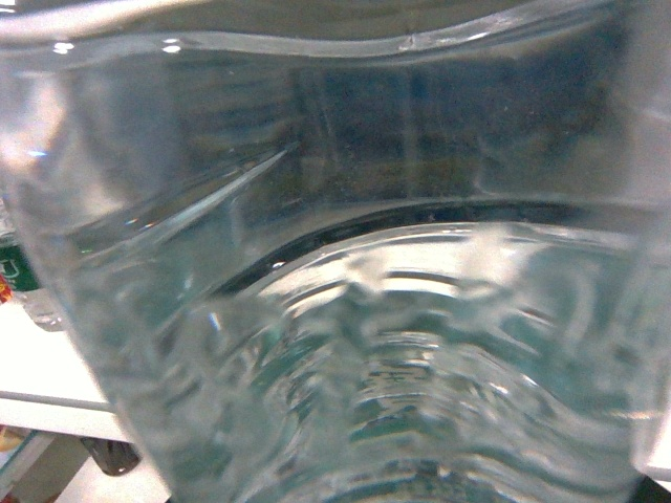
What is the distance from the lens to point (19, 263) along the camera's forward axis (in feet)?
1.362

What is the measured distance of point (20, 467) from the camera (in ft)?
2.004

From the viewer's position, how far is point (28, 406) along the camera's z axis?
39.8cm
